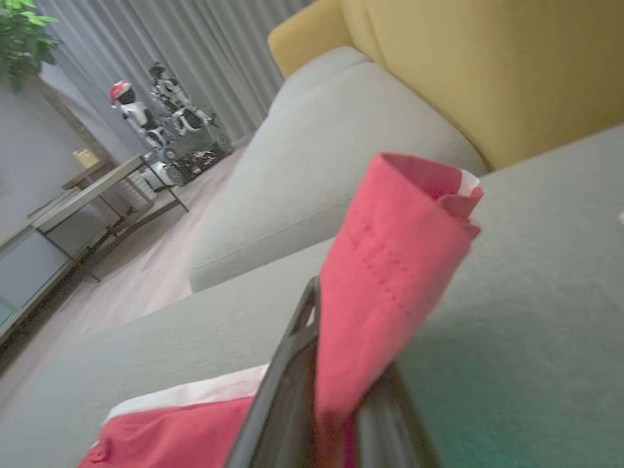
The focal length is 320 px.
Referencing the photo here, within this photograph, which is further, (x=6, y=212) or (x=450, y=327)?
(x=6, y=212)

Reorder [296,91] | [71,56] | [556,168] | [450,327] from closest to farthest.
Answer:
[450,327] → [556,168] → [296,91] → [71,56]

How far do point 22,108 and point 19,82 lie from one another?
0.661 feet

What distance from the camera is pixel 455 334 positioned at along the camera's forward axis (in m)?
0.179

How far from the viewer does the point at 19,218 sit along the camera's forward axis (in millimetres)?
2381

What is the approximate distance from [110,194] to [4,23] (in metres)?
1.384

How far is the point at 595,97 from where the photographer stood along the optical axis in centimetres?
35.2

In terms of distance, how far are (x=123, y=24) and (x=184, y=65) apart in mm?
626

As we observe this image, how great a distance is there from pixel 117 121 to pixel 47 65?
0.705 meters

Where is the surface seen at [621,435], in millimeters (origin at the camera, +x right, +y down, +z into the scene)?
(123, 79, 109)

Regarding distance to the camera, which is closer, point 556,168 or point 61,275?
point 556,168

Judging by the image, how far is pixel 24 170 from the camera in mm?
2562

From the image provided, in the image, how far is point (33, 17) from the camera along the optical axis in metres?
2.628

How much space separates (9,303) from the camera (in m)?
1.860

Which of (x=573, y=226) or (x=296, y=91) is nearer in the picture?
(x=573, y=226)

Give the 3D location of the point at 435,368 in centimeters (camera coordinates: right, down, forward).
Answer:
(6.9, 7.4, 16.8)

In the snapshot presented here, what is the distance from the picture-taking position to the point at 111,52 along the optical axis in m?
3.340

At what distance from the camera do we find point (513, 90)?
1.262 feet

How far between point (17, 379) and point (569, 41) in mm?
2290

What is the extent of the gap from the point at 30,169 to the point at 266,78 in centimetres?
220.6

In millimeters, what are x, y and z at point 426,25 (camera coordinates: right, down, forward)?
(197, -358, 562)

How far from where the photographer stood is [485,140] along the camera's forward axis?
48.2 cm

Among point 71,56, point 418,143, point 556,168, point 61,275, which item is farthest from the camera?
point 71,56
